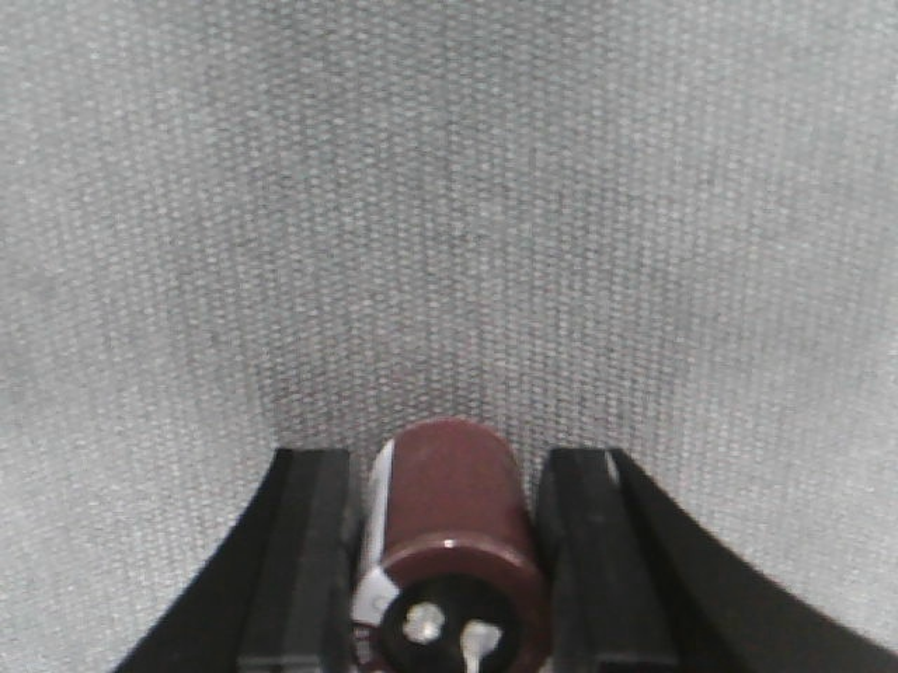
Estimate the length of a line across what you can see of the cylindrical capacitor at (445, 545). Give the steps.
Physical span ≈ 2.4 cm
Edge pixels: (364, 545), (533, 545)
Span in the image = 533 - 364 = 169 px
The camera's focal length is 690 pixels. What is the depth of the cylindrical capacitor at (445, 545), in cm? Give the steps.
Depth = focal length × physical span / span in the image = 690 × 2.4 / 169 = 9.8 cm
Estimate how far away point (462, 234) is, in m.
0.119
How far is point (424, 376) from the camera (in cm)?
12.5
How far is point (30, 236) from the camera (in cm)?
11.7
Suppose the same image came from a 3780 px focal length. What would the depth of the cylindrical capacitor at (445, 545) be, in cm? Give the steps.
Depth = focal length × physical span / span in the image = 3780 × 2.4 / 169 = 53.7 cm
